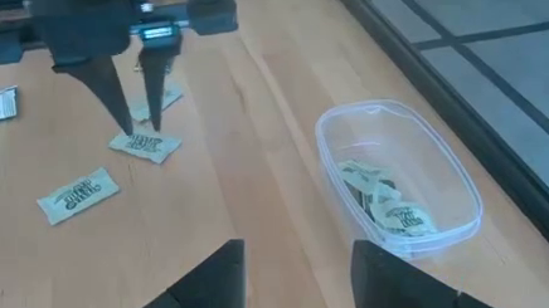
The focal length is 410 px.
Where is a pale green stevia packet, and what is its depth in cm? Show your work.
Pixel: (78, 195)
Edge pixels: (45, 212), (111, 178)
Size in pixels = √((111 − 45)² + (212 − 178)²) = 74 px
True size ≈ 5.9 cm
Depth = focal length × true size ÷ size in pixels = 410 × 5.9 ÷ 74 = 32.7 cm
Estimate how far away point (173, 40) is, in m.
0.293
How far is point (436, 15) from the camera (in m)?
2.465
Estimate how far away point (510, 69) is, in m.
2.113
